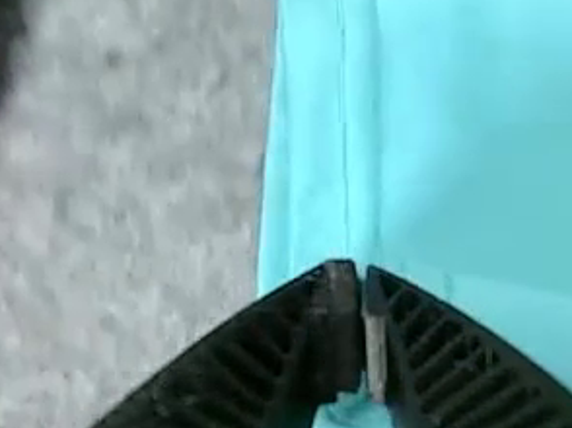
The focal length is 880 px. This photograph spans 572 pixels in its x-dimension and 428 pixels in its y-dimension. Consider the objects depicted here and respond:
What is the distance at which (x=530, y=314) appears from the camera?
171mm

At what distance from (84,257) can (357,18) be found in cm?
7.8

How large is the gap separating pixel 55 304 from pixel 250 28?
0.240 ft

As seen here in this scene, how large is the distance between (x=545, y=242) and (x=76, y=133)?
101 mm

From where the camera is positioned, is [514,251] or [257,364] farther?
[514,251]

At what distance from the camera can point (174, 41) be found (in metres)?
0.190

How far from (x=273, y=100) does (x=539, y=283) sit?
0.219ft

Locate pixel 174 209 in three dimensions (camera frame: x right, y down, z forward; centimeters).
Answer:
(-2.4, -0.1, 19.6)

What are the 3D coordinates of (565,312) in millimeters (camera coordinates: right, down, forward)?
(54, 19, 170)

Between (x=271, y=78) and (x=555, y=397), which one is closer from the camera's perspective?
(x=555, y=397)

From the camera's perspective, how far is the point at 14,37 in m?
0.192

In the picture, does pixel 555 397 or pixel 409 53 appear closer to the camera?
pixel 555 397

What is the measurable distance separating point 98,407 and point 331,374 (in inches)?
3.82

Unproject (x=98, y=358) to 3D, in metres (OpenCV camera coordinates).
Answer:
(-0.040, 0.031, 0.203)

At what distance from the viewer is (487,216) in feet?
0.567

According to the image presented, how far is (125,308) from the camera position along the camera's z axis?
201 mm

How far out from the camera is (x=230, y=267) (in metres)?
0.198

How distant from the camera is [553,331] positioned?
169 millimetres

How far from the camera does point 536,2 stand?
169 millimetres

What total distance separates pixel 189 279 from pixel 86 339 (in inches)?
1.02

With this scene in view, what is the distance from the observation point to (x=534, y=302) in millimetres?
171
